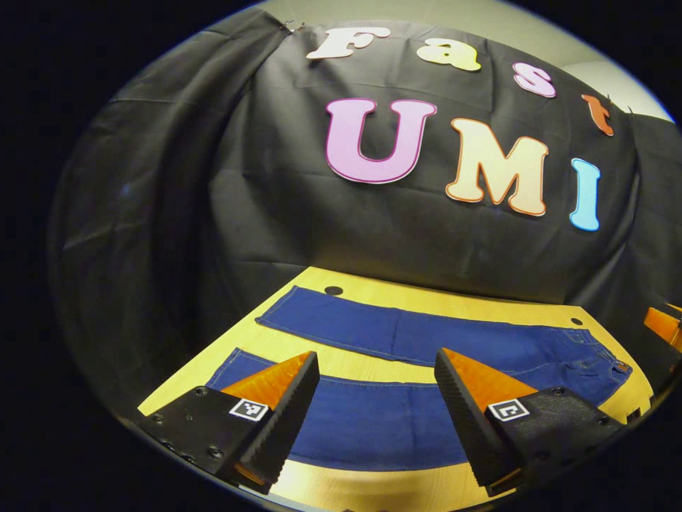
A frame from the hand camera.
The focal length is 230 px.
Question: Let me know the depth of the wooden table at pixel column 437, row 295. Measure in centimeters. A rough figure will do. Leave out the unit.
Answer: 59

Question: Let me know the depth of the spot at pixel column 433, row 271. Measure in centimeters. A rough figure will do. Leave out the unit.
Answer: 59

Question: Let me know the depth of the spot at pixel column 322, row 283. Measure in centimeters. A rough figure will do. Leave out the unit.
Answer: 62

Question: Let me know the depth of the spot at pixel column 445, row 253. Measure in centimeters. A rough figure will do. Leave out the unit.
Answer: 56

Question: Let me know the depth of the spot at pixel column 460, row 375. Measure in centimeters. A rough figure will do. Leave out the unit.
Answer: 9

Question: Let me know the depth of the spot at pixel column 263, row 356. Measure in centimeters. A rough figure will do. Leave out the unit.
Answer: 33

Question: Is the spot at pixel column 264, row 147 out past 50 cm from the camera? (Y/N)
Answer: Y.

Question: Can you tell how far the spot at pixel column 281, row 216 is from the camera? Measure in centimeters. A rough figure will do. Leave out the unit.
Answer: 66

